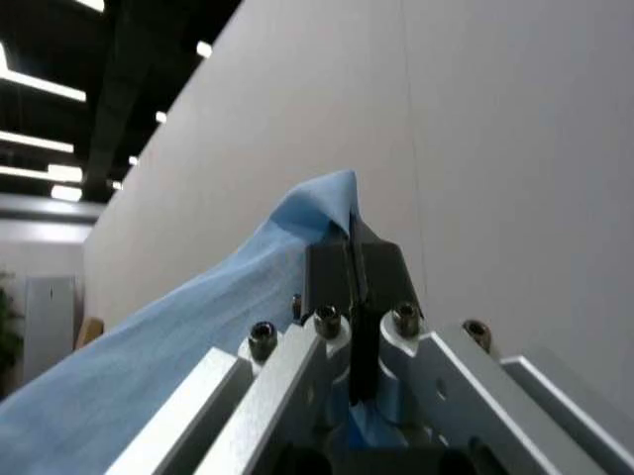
Between the point at 232,168 and the point at 474,260, which is further from where the shot was taken? Tell me briefly.
=> The point at 232,168, by depth.
Does the point at 371,154 lie beyond 40cm of the camera?
=> yes
What is the depth value of the point at 446,126? Tell me briefly.
=> Close to 61.9cm.
Can you tell how far the point at 444,205 is from the camera? Tell me briefly.
=> Approximately 61.6cm.
